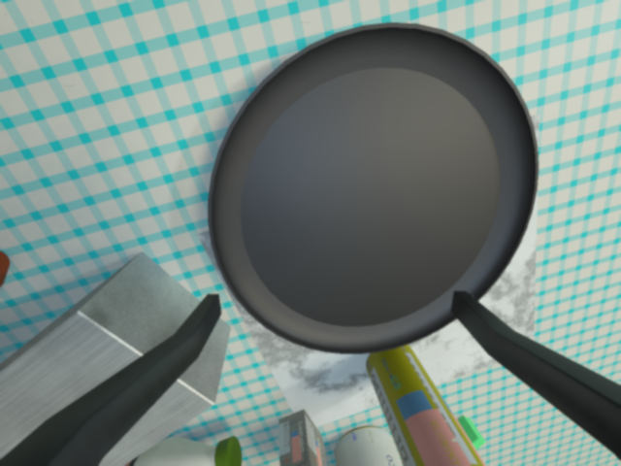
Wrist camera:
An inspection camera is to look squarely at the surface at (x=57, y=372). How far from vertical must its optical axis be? 0°
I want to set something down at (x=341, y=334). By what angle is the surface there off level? 23°
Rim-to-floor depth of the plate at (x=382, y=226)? 14 millimetres
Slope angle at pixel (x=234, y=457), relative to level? 90°
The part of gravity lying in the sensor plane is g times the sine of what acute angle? 23°
